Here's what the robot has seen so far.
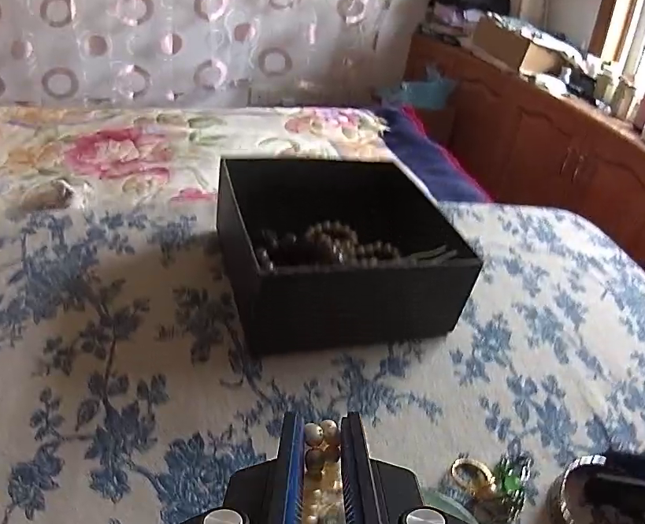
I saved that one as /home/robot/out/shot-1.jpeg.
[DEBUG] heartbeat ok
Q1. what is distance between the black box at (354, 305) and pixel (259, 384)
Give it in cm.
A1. ~6 cm

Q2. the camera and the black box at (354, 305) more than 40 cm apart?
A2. No

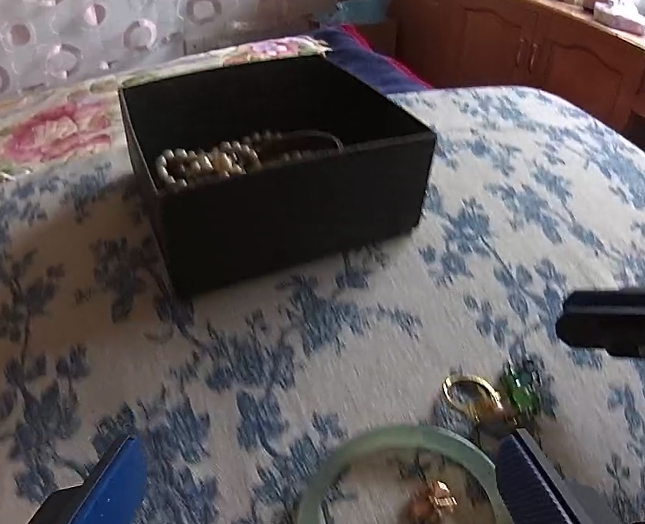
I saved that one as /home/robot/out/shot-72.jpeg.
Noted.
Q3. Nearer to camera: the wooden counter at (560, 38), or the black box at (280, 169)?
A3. The black box

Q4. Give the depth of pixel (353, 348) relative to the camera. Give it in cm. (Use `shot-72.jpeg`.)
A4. ~19 cm

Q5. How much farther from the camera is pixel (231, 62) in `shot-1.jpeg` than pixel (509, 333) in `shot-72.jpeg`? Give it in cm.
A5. 177 cm

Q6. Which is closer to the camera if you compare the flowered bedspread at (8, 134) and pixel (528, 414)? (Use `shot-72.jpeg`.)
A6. Pixel (528, 414)

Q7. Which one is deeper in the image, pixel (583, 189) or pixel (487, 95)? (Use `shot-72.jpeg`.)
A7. Pixel (487, 95)

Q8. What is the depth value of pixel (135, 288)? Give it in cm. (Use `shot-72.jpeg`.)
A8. ~21 cm

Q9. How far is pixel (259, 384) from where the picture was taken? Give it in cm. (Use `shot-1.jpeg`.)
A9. ~24 cm

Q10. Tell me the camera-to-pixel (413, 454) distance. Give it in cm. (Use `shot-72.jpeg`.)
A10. ~16 cm

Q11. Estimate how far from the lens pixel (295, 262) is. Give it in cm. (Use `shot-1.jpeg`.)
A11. ~31 cm

